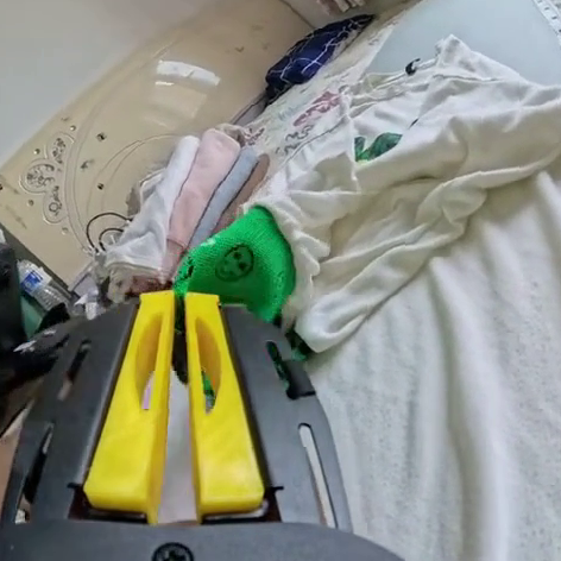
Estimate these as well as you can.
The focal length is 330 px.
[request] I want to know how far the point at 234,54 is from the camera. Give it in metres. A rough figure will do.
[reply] 2.1 metres
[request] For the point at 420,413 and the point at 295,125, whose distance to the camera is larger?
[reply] the point at 295,125
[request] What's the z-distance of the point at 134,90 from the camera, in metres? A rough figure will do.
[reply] 1.7 metres
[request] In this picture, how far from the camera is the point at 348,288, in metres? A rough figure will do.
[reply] 0.4 metres
